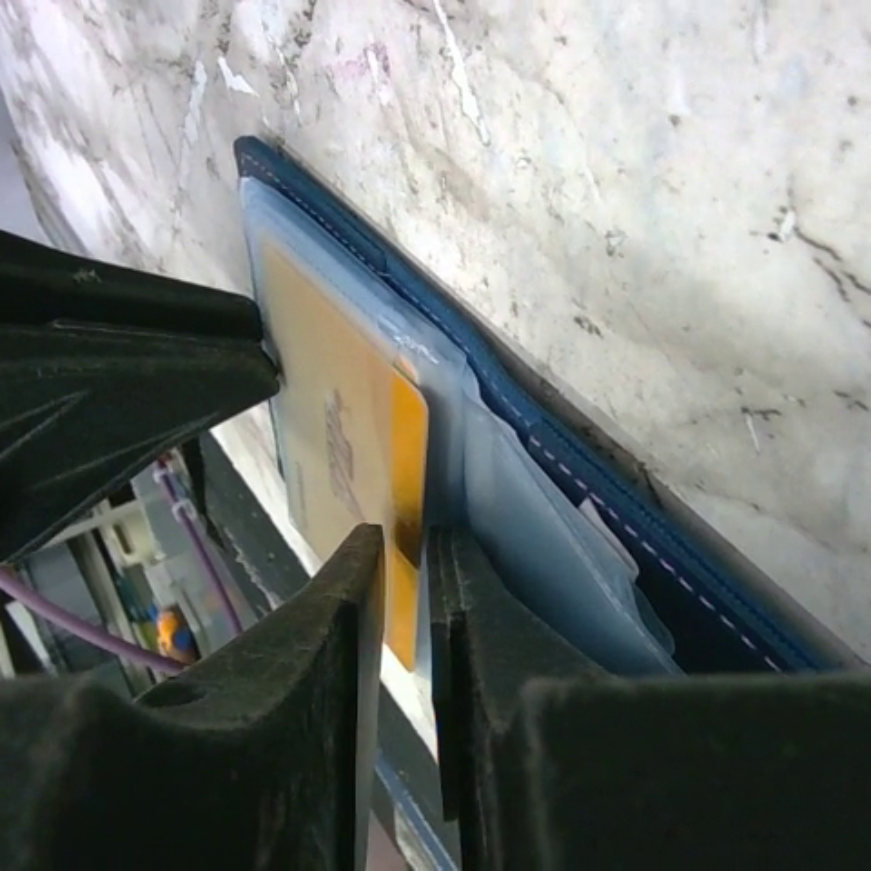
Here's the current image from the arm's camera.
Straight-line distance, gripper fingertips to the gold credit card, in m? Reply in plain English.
approx 0.026 metres
